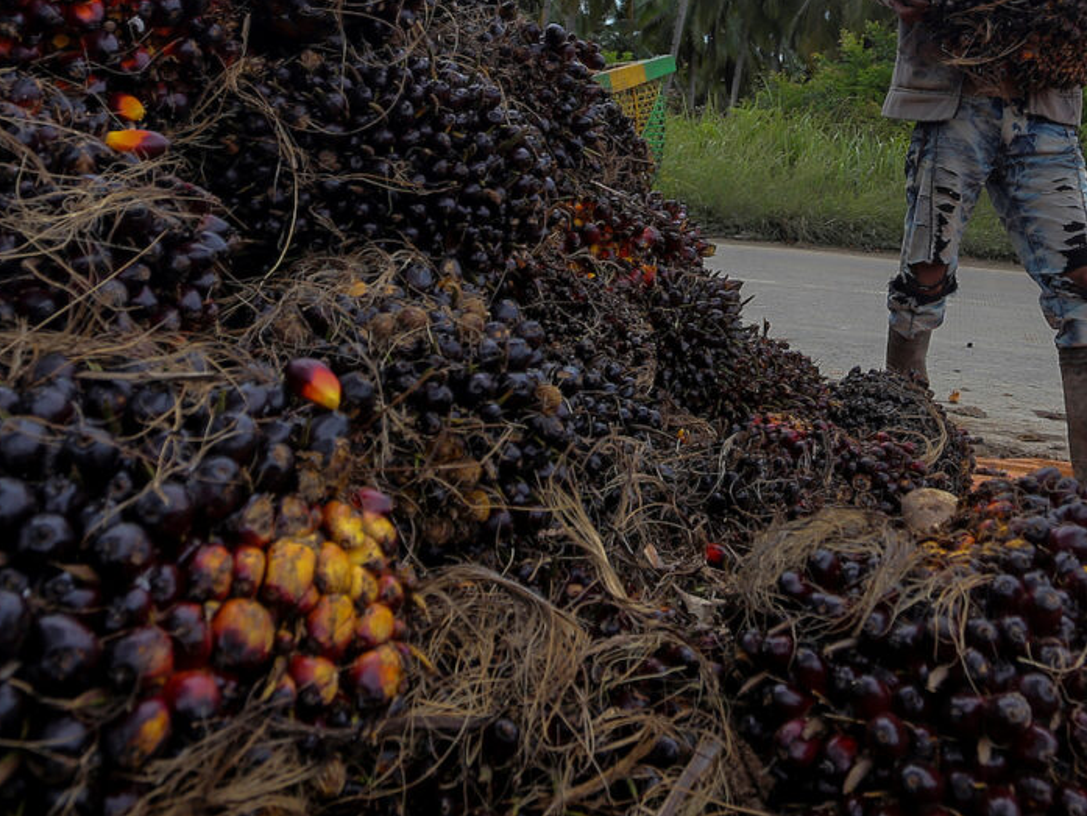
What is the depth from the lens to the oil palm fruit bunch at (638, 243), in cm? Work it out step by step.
Edges: (566, 203), (701, 267)
True span parallel to the image plane ~ 35.6 cm
Span in pixels = sqrt((701 - 566)**2 + (267 - 203)**2) = 149 px
Focal length ~ 970 px
Distance = focal length * true span / span in pixels = 970 * 35.6 / 149 = 231.8 cm
